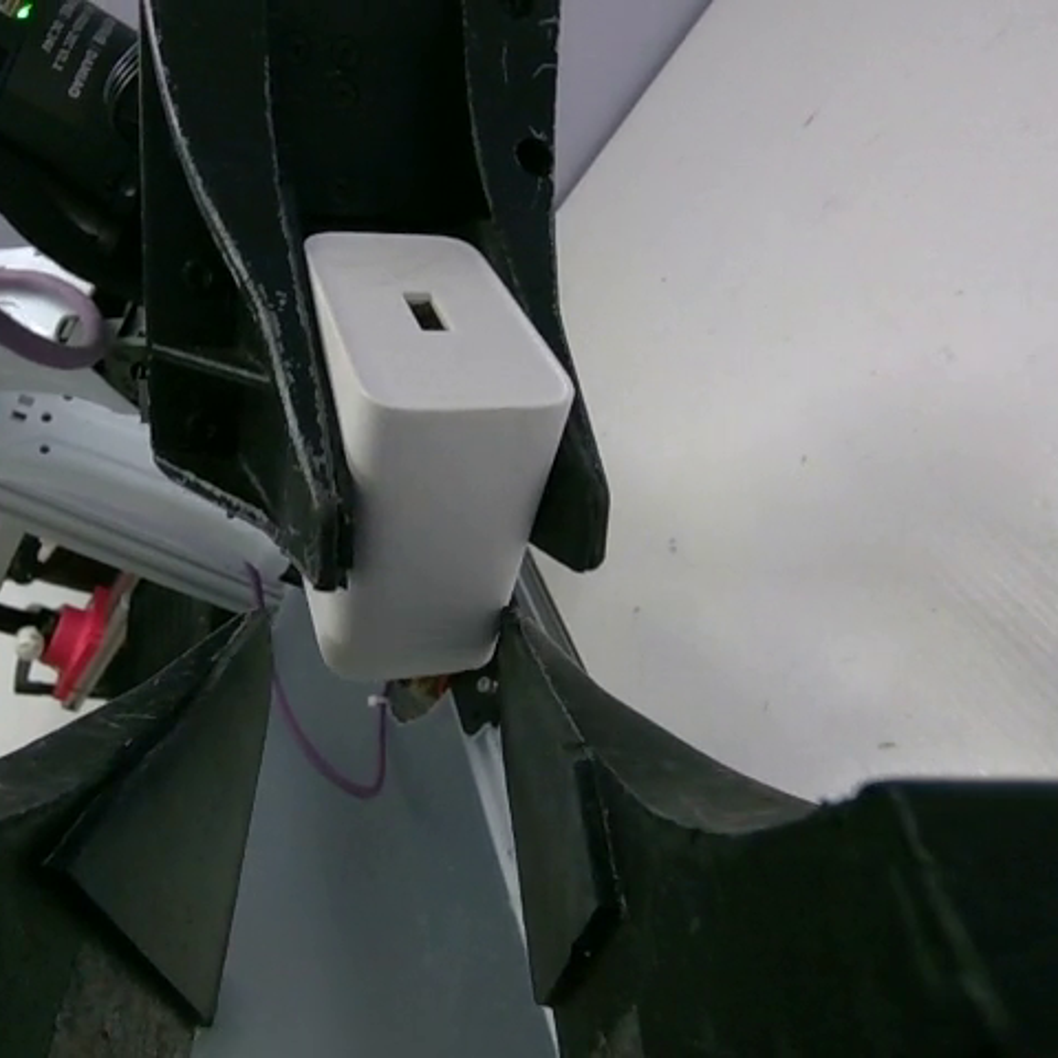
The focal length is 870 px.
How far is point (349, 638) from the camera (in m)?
0.136
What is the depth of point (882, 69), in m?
0.489
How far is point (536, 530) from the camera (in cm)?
13.2
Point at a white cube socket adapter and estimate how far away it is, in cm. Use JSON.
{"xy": [450, 386], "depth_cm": 11.5}
